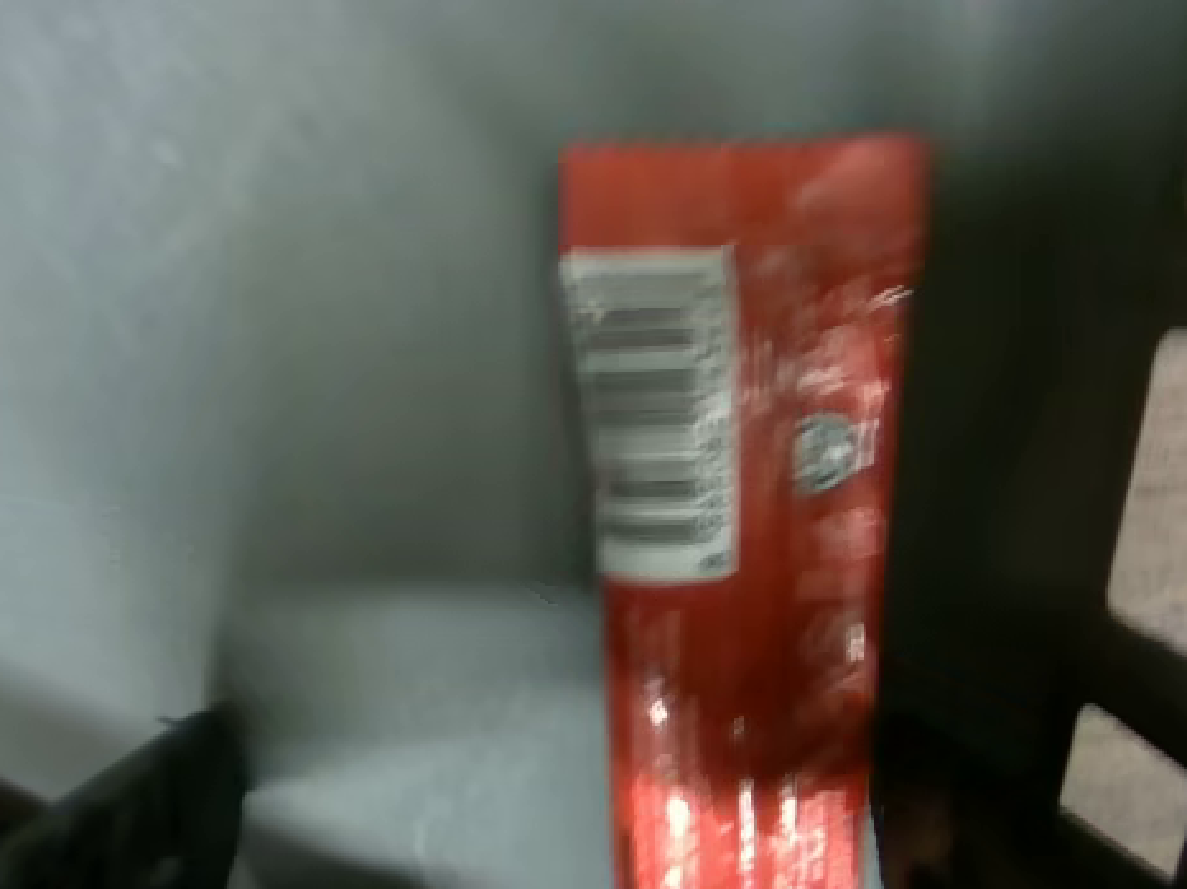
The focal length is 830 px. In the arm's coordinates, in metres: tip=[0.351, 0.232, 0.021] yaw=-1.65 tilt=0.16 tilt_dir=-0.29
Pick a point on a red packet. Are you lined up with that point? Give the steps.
Red packet: at (742, 243)
Where the gripper would land: (550, 738)
Error right in the picture ≈ 0.016 m
Error up in the picture ≈ 0.057 m
Picture right, in the arm's axes = (cos(yaw), sin(yaw)) = (cos(-1.65), sin(-1.65)) = (-0.079, -0.997)
Picture up, in the arm's axes = (-sin(yaw), cos(yaw)) = (0.997, -0.079)
Move = error right × picture right + error up × picture up = 0.016 × (-0.079, -0.997) + 0.057 × (0.997, -0.079) = (0.056, -0.020) m
New position = tip + move = (0.351, 0.232) + (0.056, -0.020) = (0.407, 0.212) m
Length of the move = √(0.056² + (-0.020)²) = 0.059 m
Lined up (within 0.02 m)? 0.059 ≥ 0.02, so no
